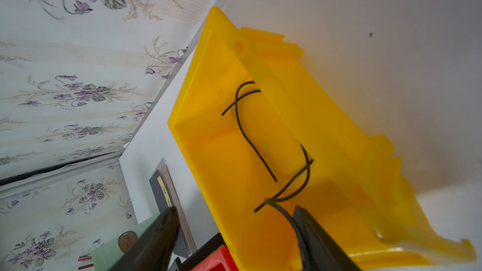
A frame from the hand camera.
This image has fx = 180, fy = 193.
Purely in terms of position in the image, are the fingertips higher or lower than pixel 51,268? In the image, the fingertips appear higher than pixel 51,268.
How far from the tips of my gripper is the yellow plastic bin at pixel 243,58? Right now, the yellow plastic bin at pixel 243,58 is 3.2 inches from the gripper tips.
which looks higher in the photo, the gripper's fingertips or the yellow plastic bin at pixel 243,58 The yellow plastic bin at pixel 243,58 is higher in the photo.
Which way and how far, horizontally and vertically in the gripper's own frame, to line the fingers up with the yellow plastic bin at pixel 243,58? The alignment correction needed for the yellow plastic bin at pixel 243,58 in the tool frame is 0.2 inches right and 2.7 inches up.
